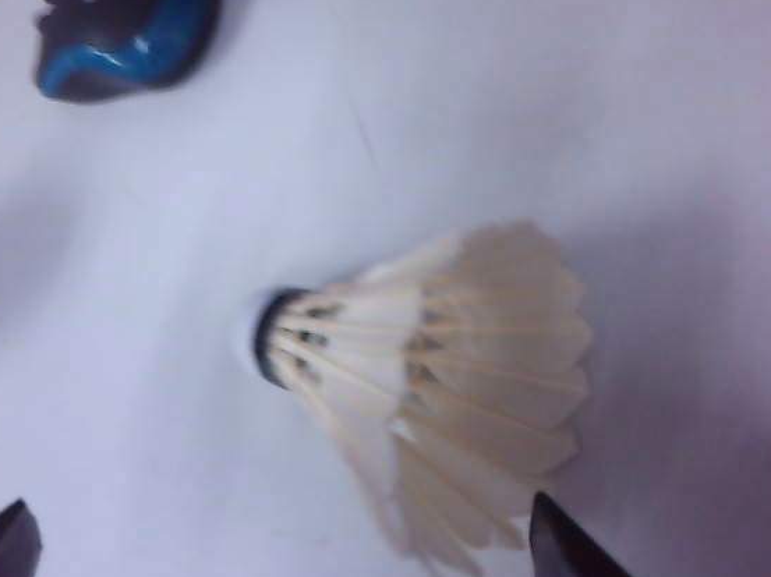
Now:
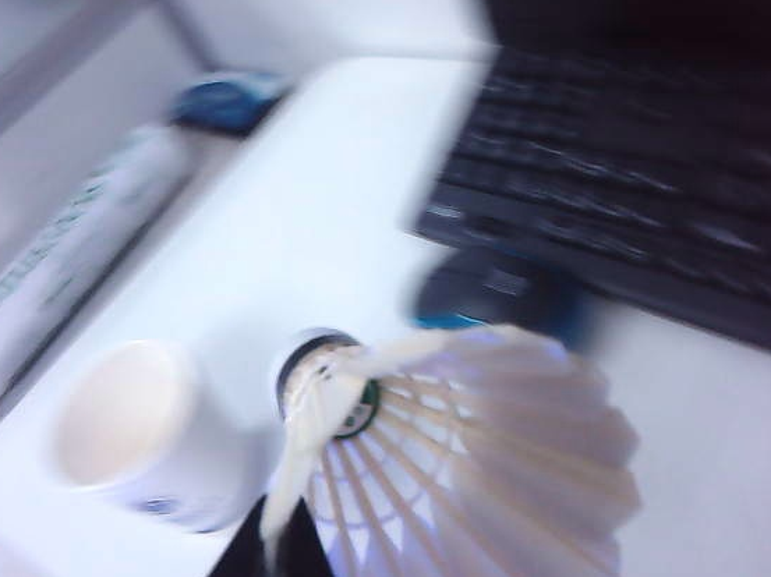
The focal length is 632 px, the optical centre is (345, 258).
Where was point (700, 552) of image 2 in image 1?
[351, 200]
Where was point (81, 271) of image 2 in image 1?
out of view
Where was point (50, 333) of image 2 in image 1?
out of view
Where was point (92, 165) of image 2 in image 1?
out of view
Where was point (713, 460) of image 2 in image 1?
[357, 97]
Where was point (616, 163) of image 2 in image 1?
out of view
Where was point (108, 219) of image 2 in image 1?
out of view
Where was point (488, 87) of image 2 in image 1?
out of view
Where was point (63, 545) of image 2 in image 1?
out of view
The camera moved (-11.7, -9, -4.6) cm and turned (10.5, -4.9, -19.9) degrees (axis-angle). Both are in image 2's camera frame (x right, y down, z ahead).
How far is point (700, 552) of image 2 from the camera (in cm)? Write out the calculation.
In image 1: (351, 200)
Lens distortion: small
Without the rotation = (351, 200) rotated by (-10.5, 4.9, 19.9) degrees = (404, 329)
Parallax in x = 404 - 700 = -296 px
Pixels from centre = 404 - 345 = 59 px
Depth = (focal length * move right - pixels from centre * move ahead) / parallax = (632 * (-11.7) - 59 * (-4.6)) / (-296) = (-7394.4 - (-271.4)) / (-296) = -7123 / (-296) = 24.1 cm
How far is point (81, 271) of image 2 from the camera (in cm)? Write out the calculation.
In image 1: out of view, so can't triangulate
Estimated depth ≈ 58.3 cm
